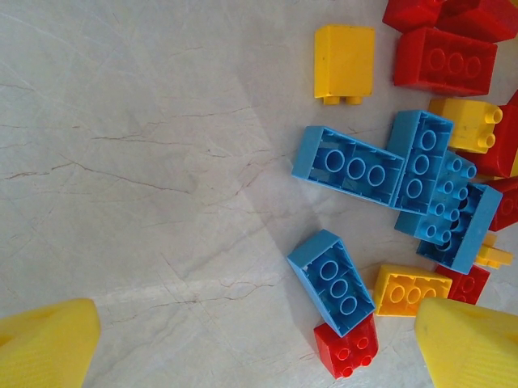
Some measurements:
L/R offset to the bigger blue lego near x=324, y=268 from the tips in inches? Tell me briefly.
Close to 1.7 inches to the right.
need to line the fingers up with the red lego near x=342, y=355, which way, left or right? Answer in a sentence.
I'd say right.
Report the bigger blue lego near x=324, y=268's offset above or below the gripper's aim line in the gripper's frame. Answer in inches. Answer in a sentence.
It's 2.3 inches down in the gripper's frame.
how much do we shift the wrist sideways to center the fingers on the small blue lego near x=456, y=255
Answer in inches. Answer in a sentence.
It comes to 5.5 inches to the right.
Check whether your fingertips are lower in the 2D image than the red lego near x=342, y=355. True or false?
False.
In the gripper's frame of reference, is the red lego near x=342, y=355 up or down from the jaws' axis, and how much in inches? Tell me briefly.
About 4.6 inches down.
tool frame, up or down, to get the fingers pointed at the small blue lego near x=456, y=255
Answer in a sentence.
Go down.
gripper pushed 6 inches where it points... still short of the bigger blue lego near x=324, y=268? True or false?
False.
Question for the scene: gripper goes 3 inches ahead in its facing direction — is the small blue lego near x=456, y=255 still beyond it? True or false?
True.
